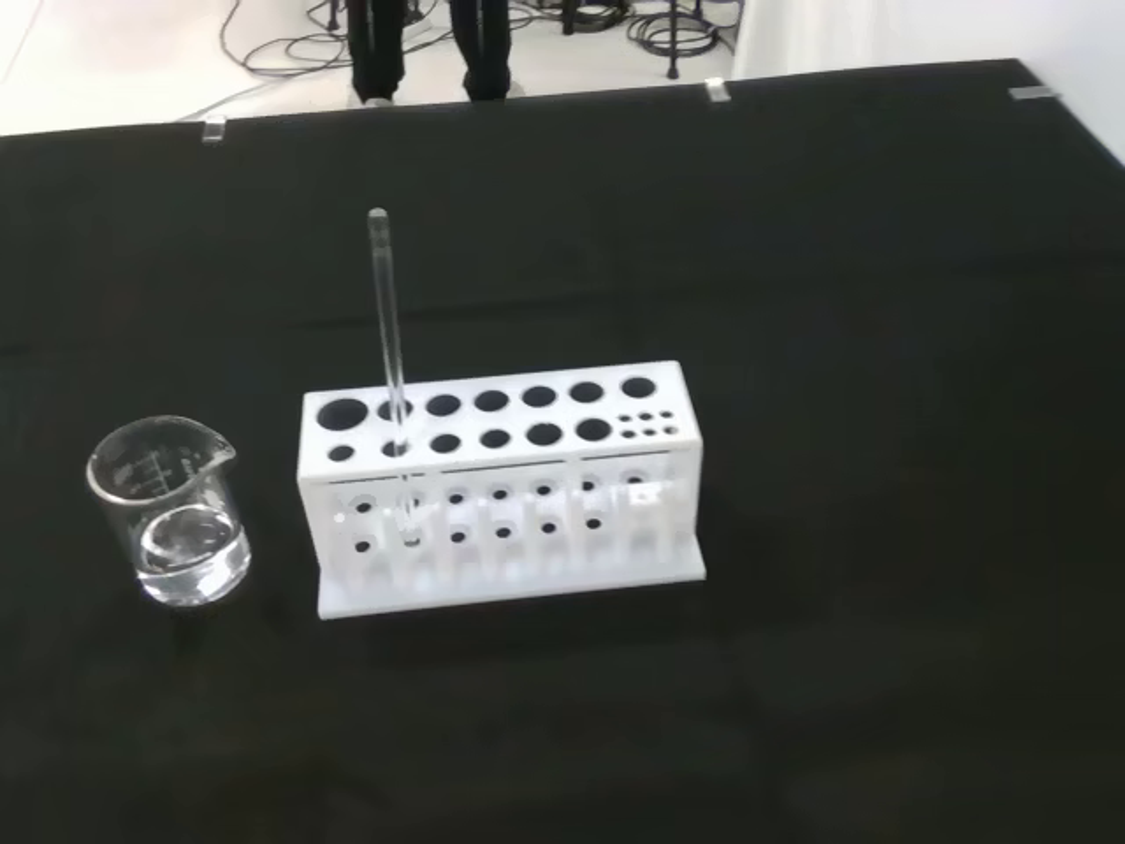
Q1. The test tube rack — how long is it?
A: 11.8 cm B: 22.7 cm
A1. B

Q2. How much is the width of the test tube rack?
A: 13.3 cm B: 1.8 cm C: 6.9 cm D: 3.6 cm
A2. A

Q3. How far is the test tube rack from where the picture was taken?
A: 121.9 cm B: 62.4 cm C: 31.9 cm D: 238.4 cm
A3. B

